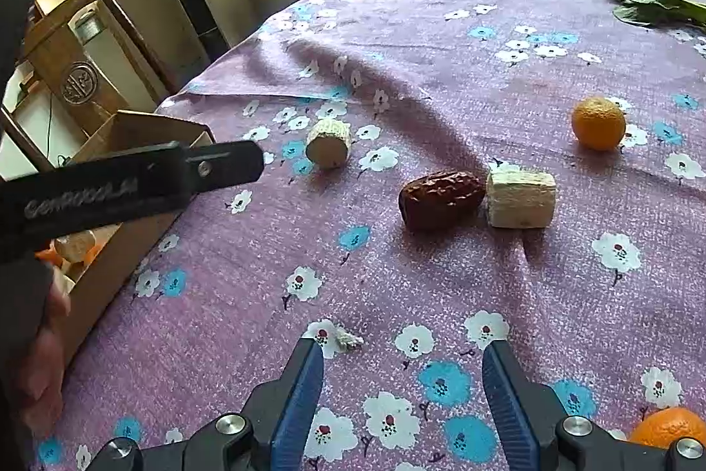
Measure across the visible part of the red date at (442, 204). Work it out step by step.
Real span ≈ 3.0 cm
Edges: (439, 172), (445, 231)
Span in pixels = √((445 − 439)² + (231 − 172)²) = 59 px
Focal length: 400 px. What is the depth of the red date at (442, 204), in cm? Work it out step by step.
Distance from the camera = focal length × real span / span in pixels = 400 × 3.0 / 59 = 20.3 cm
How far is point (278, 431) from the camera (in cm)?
7.4
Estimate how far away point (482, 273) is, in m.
0.185
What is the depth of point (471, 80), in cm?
28.6
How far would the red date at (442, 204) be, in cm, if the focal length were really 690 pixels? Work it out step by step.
Distance from the camera = focal length × real span / span in pixels = 690 × 3.0 / 59 = 35.1 cm
